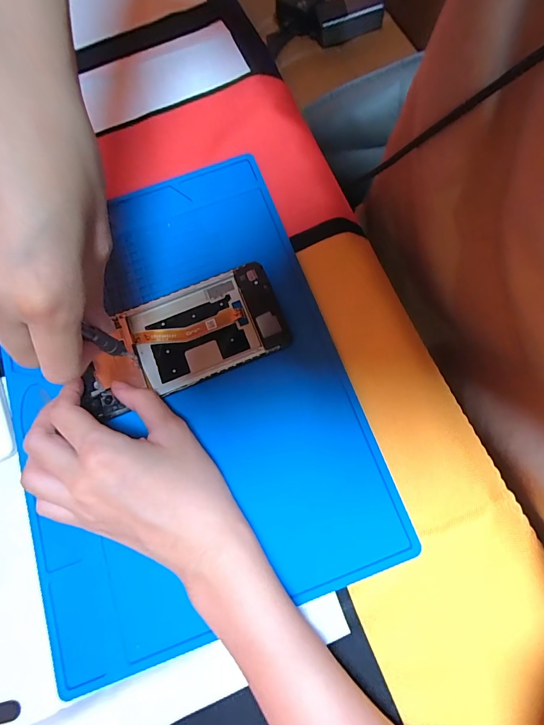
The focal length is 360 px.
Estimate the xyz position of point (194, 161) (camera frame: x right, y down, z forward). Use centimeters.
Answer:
(-6.9, -18.1, 31.2)

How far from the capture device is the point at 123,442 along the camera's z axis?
201 millimetres

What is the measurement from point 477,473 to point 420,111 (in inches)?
9.54

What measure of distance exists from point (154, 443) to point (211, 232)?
0.166m

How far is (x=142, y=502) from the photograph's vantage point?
19.7cm

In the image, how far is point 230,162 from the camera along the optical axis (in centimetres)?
29.1

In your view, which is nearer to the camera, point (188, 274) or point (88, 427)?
point (88, 427)

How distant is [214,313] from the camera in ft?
0.863

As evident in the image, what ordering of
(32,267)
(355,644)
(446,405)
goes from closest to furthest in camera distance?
(32,267), (355,644), (446,405)

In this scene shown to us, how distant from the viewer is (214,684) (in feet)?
0.709

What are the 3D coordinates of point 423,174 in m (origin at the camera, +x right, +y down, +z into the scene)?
(0.110, -0.137, 0.248)

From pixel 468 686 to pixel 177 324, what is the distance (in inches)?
11.26

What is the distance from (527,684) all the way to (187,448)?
23.4cm

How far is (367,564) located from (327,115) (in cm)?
55.9

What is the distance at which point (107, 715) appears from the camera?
0.216 metres

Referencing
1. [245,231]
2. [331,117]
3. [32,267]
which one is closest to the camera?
[32,267]

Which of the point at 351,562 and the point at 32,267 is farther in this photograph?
the point at 351,562

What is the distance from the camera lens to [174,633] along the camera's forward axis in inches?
8.78

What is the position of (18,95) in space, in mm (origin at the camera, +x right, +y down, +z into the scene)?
(-84, -89, 116)

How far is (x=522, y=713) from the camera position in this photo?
0.662 ft

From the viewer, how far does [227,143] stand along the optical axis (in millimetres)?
305

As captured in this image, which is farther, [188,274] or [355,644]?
[188,274]

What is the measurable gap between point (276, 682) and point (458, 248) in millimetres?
296
